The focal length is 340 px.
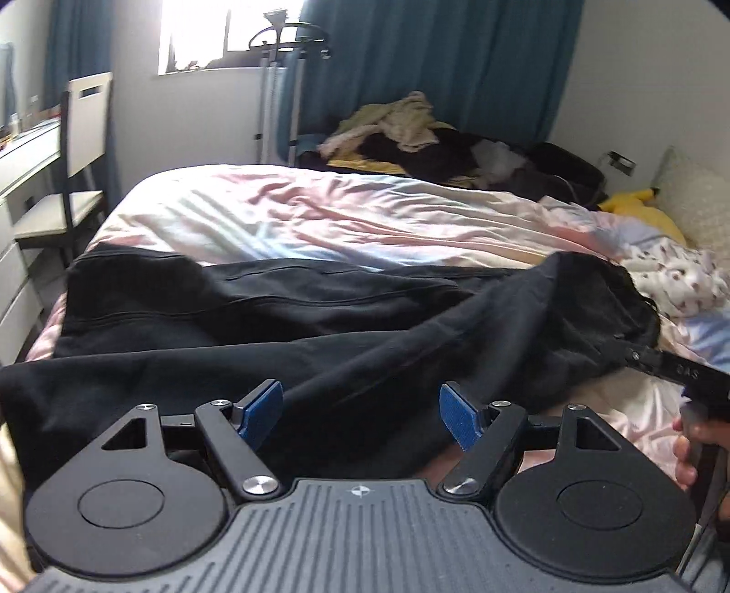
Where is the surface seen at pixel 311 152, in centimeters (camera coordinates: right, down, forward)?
(-21.8, -68.7, 142.3)

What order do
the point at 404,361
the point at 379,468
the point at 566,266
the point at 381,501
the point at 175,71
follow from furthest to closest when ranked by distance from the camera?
the point at 175,71
the point at 566,266
the point at 404,361
the point at 379,468
the point at 381,501

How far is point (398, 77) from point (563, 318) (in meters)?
1.636

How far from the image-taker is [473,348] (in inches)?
13.90

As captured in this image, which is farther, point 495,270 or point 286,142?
point 286,142

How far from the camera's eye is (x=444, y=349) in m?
0.332

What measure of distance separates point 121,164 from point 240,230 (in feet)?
5.440

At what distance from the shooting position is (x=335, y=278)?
43.6 cm

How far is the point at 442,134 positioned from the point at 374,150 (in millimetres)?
332

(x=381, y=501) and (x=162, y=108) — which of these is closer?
(x=381, y=501)

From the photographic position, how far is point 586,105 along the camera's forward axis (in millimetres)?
1493

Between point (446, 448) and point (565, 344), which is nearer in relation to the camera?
point (446, 448)

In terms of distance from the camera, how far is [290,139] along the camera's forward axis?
53.55 inches

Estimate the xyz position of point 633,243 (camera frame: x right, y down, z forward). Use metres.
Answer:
(0.884, -0.199, 0.830)

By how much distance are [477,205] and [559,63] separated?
5.815 ft

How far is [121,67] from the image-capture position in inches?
44.56

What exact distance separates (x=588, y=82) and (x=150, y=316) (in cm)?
241.9

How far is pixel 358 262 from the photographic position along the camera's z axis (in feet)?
1.747

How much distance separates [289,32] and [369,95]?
578mm

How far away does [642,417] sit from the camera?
341mm

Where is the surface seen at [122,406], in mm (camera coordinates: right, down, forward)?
(-193, 83, 221)

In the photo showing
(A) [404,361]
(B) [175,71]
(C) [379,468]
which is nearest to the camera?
(C) [379,468]

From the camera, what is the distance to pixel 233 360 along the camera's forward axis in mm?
270
